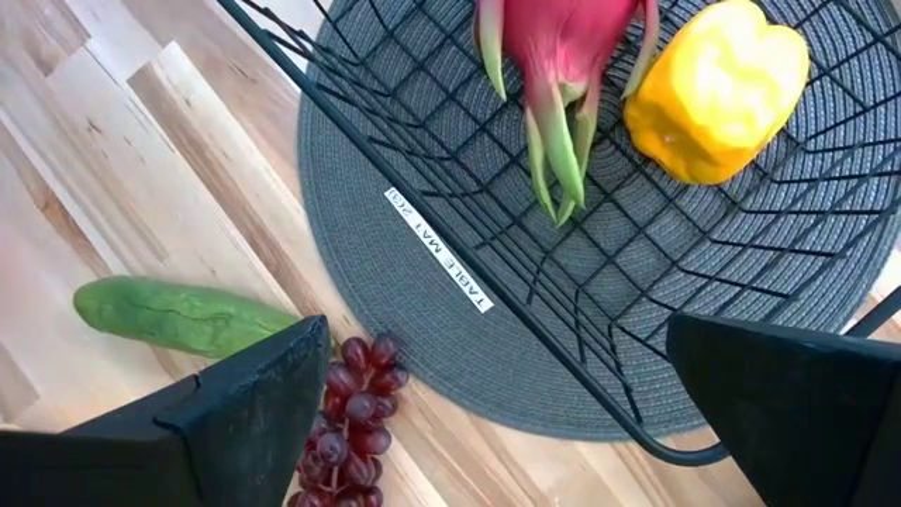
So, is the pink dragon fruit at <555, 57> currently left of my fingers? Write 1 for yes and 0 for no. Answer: 0
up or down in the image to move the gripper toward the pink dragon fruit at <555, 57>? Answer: Up.
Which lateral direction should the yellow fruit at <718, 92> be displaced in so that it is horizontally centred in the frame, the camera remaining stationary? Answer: Left.
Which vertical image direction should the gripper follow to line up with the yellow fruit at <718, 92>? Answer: Up.
